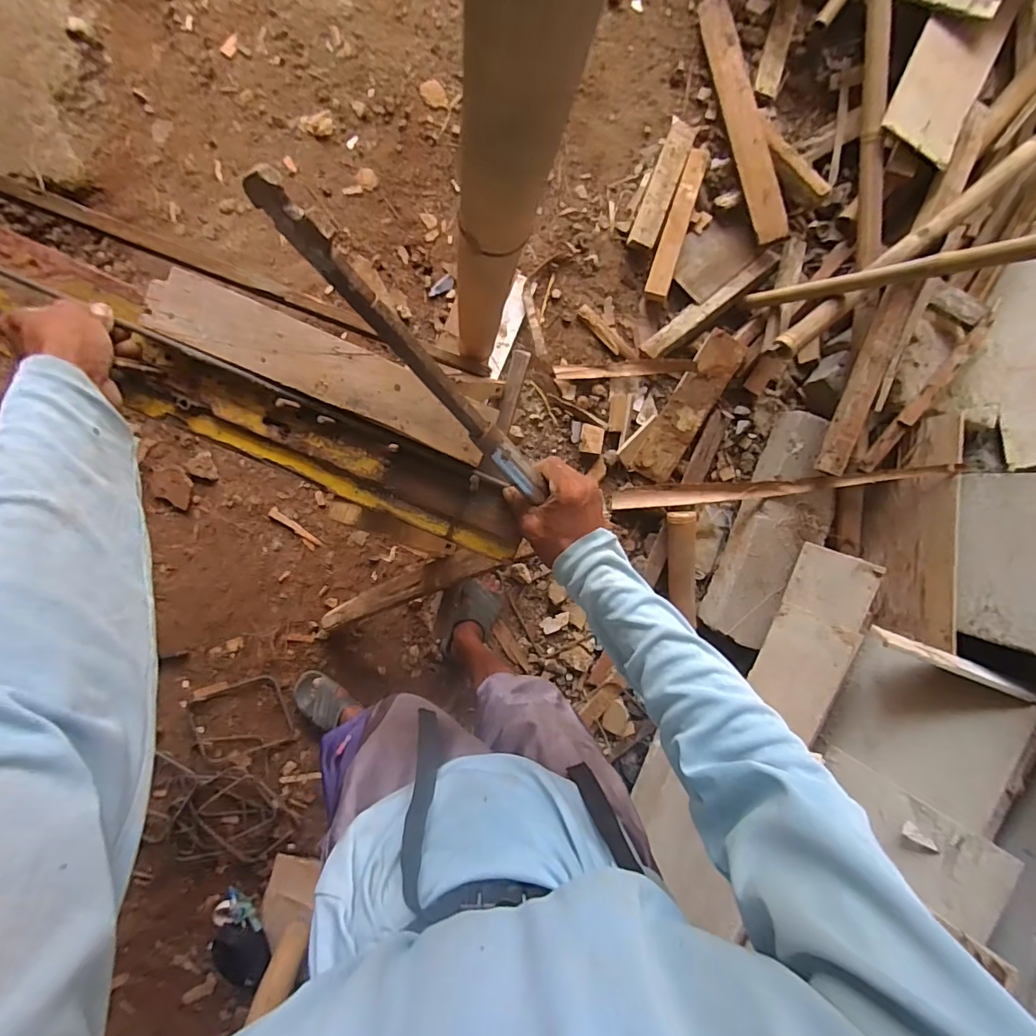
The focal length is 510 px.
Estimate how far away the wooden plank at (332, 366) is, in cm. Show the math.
Opposite edges: (145, 300), (477, 449)
Real span ≈ 34.3 cm
Span in the image = √((477 - 145)² + (449 - 300)²) = 364 px
Distance = focal length · real span / span in the image = 510 · 34.3 / 364 = 48.1 cm
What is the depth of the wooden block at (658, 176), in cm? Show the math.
Opposite edges: (686, 123), (637, 247)
Real span ≈ 32.9 cm
Span in the image = √((686 - 637)² + (247 - 123)²) = 133 px
Distance = focal length · real span / span in the image = 510 · 32.9 / 133 = 126.2 cm
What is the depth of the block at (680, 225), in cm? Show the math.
Opposite edges: (700, 148), (652, 301)
Real span ≈ 39.2 cm
Span in the image = √((700 - 652)² + (301 - 148)²) = 160 px
Distance = focal length · real span / span in the image = 510 · 39.2 / 160 = 125.0 cm
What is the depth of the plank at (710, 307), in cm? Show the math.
Opposite edges: (647, 357), (775, 253)
Real span ≈ 40.9 cm
Span in the image = √((775 - 647)² + (357 - 253)²) = 165 px
Distance = focal length · real span / span in the image = 510 · 40.9 / 165 = 126.4 cm
